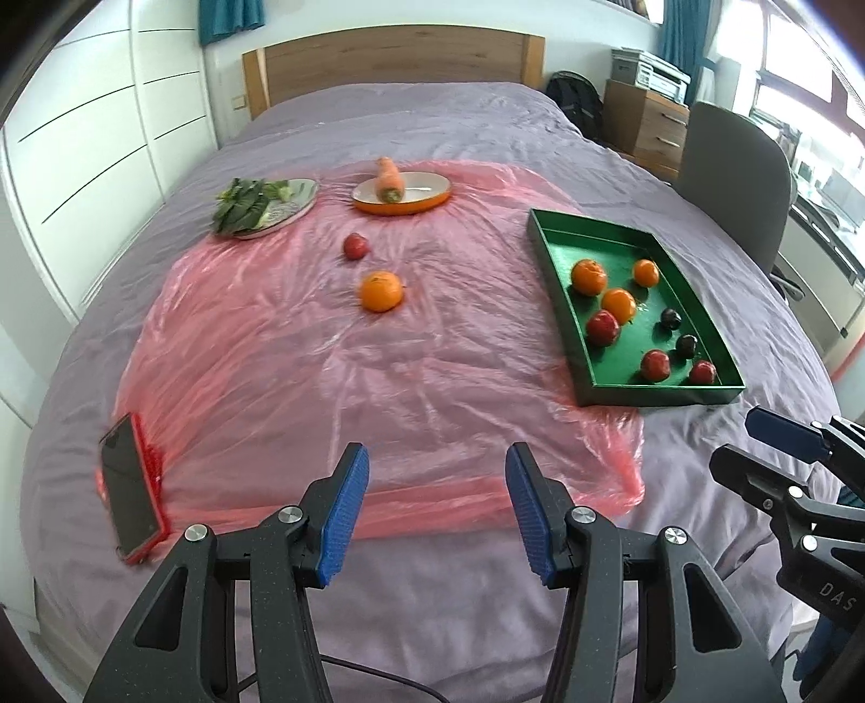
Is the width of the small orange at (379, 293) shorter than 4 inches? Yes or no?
Yes.
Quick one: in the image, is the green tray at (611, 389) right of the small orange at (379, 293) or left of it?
Right.
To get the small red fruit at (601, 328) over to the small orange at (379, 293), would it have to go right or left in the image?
Left.
